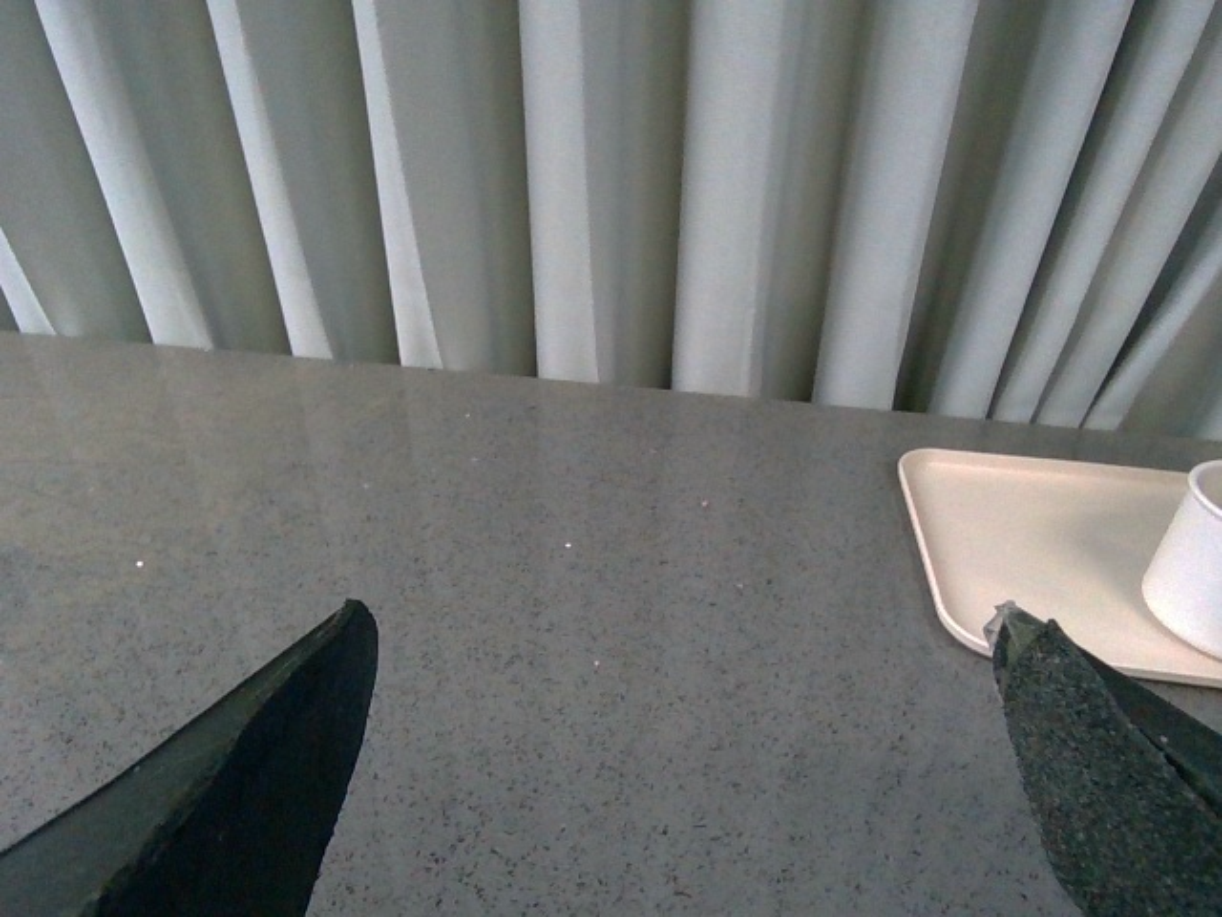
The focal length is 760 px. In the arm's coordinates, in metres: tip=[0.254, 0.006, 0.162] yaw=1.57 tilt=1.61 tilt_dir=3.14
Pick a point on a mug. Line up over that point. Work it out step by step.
Mug: at (1196, 562)
Going straight down, the gripper lands: below the picture
Offset right in the picture ≈ 0.313 m
Offset up in the picture ≈ 0.255 m
Picture right, in the arm's axes = (cos(yaw), sin(yaw)) = (cos(1.57), sin(1.57)) = (0.001, 1.000)
Picture up, in the arm's axes = (-sin(yaw), cos(yaw)) = (-1.000, 0.001)
Move = offset right × picture right + offset up × picture up = 0.313 × (0.001, 1.000) + 0.255 × (-1.000, 0.001) = (-0.255, 0.313) m
Goal = tip + move = (0.254, 0.006) + (-0.255, 0.313) = (-0.001, 0.319) m
Length of the move = √((-0.255)² + 0.313²) = 0.404 m
Lined up already (within 0.02 m)? 0.404 ≥ 0.02, so no
